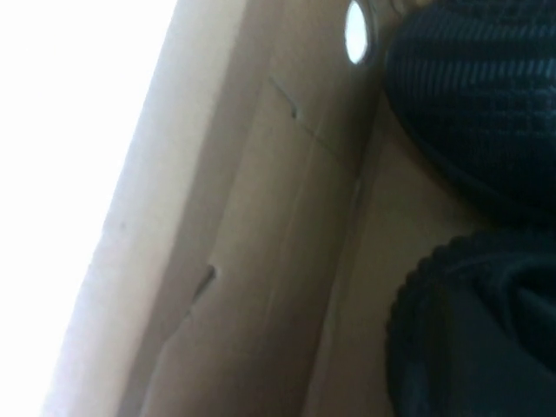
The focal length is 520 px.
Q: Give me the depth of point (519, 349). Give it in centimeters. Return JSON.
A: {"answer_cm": 7.8}
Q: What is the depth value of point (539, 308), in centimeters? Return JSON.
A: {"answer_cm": 9.6}
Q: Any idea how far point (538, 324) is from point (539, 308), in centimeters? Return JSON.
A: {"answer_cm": 0.5}
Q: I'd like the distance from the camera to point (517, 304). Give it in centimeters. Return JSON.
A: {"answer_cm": 9.9}
